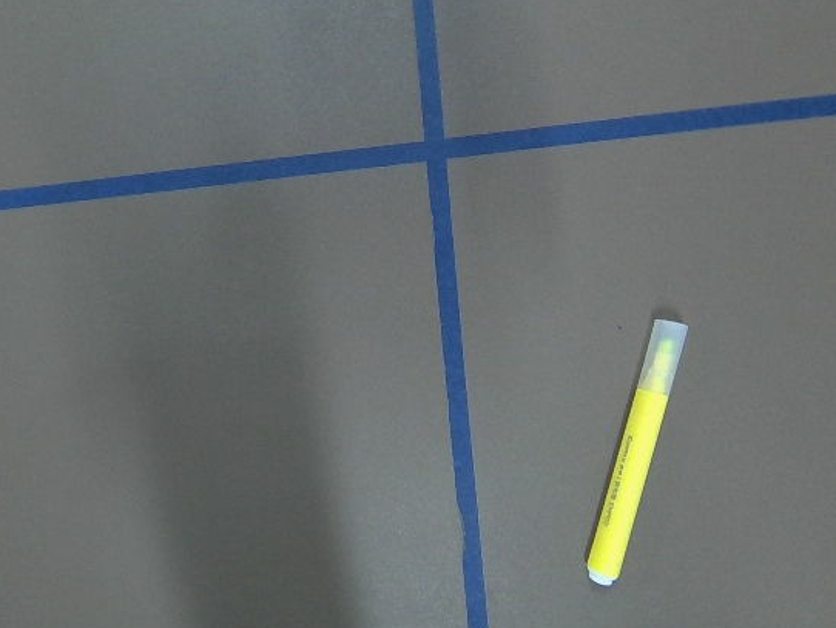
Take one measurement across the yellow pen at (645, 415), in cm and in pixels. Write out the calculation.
Real size ~ 13.4 cm
Edge pixels: (598, 584), (672, 321)
Size in the image = sqrt((672 - 598)**2 + (584 - 321)**2) = 273 px
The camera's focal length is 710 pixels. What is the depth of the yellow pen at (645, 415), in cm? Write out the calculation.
Depth = focal length * real size / size in the image = 710 * 13.4 / 273 = 34.8 cm
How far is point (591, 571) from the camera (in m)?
0.353
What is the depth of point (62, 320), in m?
0.372
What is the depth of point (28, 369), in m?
0.375
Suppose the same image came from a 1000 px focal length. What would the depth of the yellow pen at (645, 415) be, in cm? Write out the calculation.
Depth = focal length * real size / size in the image = 1000 * 13.4 / 273 = 49.1 cm
